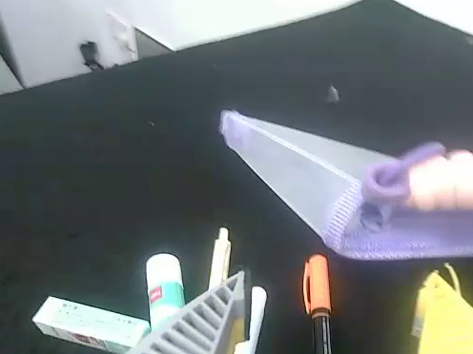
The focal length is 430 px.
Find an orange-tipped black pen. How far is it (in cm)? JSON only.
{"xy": [317, 296], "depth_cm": 27.6}
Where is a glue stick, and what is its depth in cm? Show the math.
Location: (164, 276)
Opposite edges: (148, 292), (182, 289)
Span in the image = sqrt((182 - 148)^2 + (292 - 289)^2) = 34 px
Physical span ≈ 2.0 cm
Depth = focal length * physical span / span in the image = 430 * 2.0 / 34 = 25.3 cm
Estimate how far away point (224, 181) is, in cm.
37.4
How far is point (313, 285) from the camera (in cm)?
28.3
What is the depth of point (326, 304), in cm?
27.2
